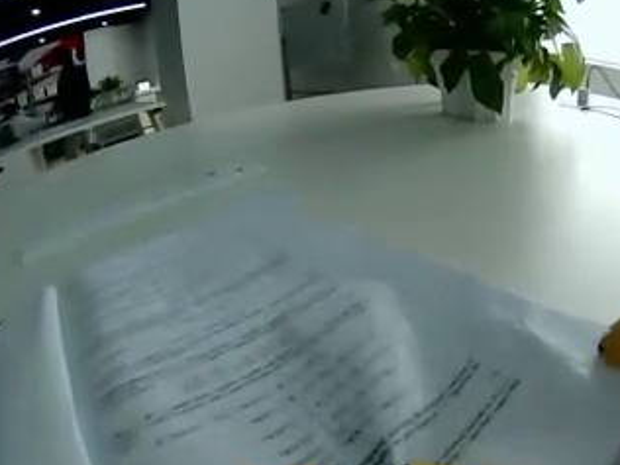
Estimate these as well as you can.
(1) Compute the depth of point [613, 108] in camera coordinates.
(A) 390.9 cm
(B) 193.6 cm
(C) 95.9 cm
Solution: C
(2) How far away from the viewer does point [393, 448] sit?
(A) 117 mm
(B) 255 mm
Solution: A
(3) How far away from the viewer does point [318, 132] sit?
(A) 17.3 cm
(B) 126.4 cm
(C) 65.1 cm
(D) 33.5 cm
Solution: C
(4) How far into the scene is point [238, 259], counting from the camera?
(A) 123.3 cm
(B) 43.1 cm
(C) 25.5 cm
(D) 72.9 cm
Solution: C
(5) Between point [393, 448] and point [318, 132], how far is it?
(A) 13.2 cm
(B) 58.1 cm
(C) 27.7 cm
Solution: B
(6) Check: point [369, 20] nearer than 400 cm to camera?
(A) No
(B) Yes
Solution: B
